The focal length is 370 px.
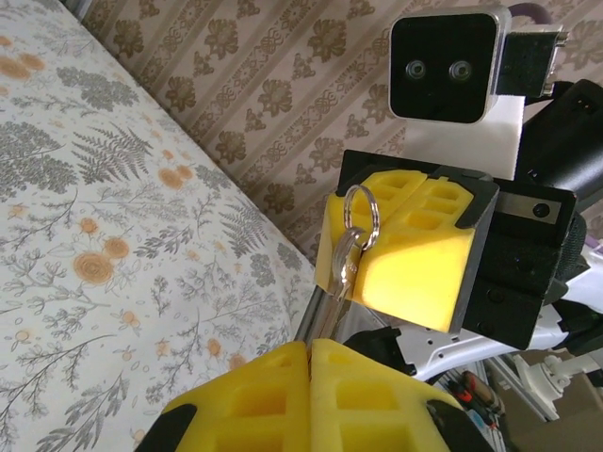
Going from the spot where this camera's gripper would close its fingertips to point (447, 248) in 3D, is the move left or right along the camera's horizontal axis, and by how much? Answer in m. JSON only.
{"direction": "right", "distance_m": 0.039}

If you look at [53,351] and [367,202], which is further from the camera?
[53,351]

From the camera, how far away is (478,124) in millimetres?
158

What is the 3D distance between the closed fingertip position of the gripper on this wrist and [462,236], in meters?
0.054

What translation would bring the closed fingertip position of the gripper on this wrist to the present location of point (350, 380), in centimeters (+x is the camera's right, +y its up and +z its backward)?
(0.7, 0.4, 2.2)

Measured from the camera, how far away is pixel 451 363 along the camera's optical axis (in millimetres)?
421

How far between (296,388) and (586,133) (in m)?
0.206

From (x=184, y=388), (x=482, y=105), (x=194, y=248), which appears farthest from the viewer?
(x=194, y=248)

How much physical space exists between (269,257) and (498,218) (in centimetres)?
50.4

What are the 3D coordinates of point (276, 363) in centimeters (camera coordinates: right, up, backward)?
(-0.6, -3.0, -8.0)

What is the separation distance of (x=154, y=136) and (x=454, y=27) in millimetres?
569

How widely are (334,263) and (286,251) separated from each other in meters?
0.589

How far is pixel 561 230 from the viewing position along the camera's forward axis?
0.145 m

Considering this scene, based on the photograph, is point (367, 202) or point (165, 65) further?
point (165, 65)

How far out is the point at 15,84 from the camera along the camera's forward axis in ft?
1.522

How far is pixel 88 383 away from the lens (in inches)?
12.64

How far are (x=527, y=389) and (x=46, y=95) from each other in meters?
1.437

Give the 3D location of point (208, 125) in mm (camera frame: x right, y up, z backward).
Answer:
(-191, 201, -730)

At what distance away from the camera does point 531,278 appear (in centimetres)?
14.7

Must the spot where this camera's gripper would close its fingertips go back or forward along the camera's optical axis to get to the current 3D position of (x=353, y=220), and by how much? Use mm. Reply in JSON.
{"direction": "forward", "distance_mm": 22}

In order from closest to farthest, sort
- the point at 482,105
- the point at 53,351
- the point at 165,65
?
the point at 482,105
the point at 53,351
the point at 165,65

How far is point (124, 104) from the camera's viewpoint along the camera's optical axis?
1.971 ft

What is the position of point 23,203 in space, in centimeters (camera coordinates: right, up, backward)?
(-29.2, 2.4, -37.6)

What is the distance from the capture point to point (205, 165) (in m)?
0.666

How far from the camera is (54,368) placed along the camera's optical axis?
31.0cm

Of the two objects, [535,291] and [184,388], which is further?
[184,388]

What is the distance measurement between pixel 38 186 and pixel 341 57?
1.596 ft
